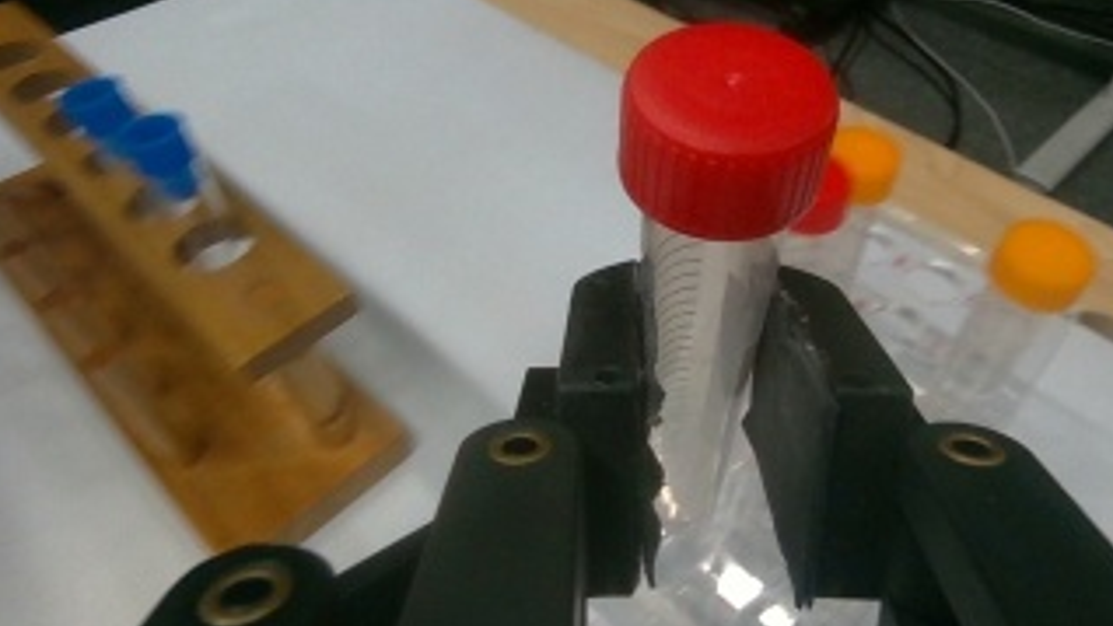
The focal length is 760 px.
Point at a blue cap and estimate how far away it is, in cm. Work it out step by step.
Location: (148, 141)
Edge pixels: (144, 175), (183, 136)
Size in the image = √((183 − 144)² + (175 − 136)²) = 55 px
Real size ≈ 1.5 cm
Depth = focal length × real size / size in the image = 760 × 1.5 / 55 = 20.7 cm
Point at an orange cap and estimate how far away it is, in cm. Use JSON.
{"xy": [1041, 267], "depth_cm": 17.0}
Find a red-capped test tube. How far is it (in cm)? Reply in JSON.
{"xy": [726, 92], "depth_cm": 6.0}
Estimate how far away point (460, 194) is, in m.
0.365
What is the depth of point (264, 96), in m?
0.416
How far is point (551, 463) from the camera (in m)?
0.067
